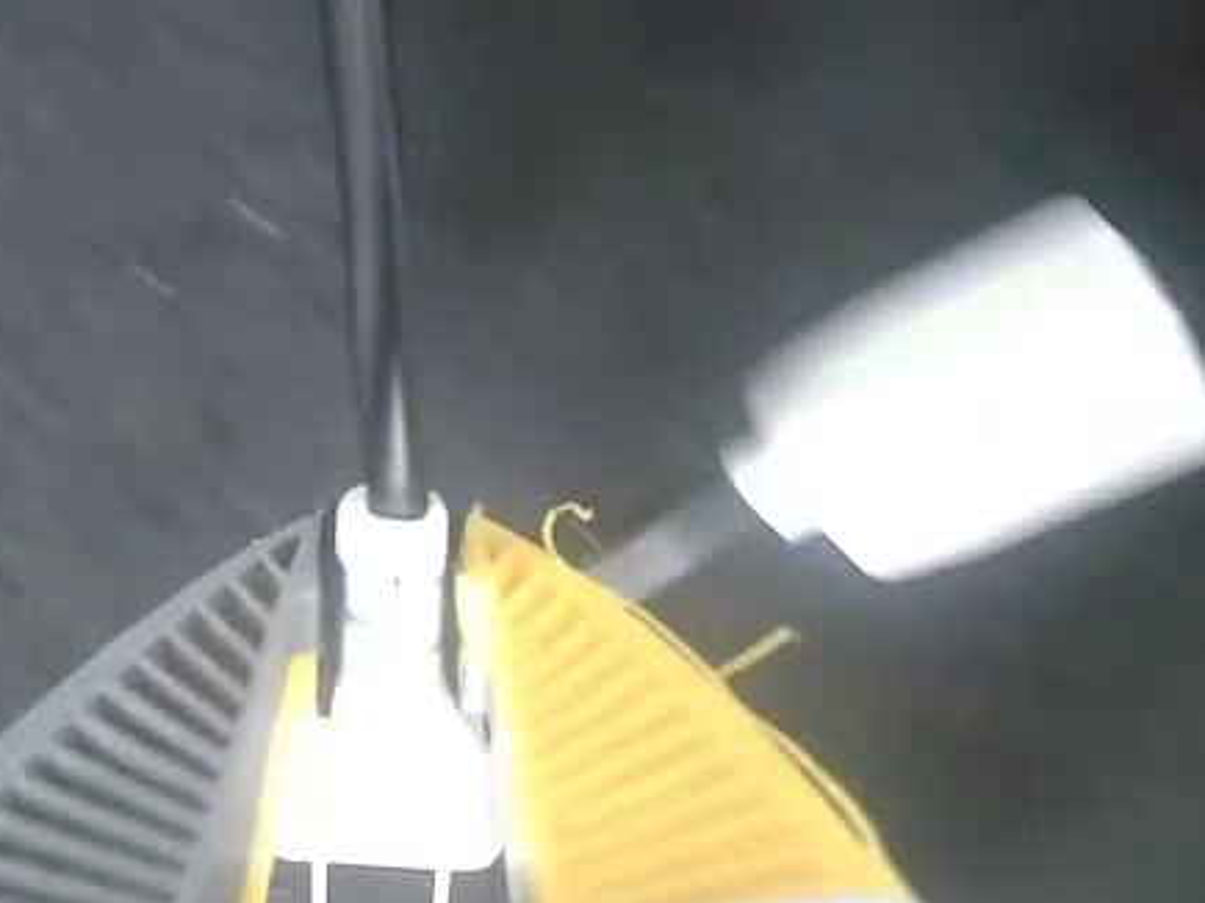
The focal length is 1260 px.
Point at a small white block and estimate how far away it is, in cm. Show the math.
Pixel: (984, 430)
Opposite edges: (759, 517), (1177, 307)
Span in the image = √((1177 - 759)² + (517 - 307)²) = 468 px
Physical span ≈ 5.9 cm
Depth = focal length × physical span / span in the image = 1260 × 5.9 / 468 = 15.9 cm
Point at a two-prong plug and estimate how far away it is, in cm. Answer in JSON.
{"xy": [391, 732], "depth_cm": 12.7}
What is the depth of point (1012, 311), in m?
0.15
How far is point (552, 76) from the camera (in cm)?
14.1
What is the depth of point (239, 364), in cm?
16.0
